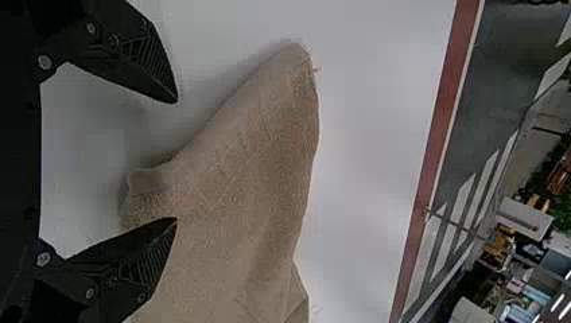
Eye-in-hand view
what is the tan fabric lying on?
it's lying on a white tabletop.
closer one? the surface at (72, 72) / the towel at (248, 168)
The surface at (72, 72)
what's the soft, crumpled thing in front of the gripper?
it's a towel or a piece of cloth.
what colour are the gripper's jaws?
black
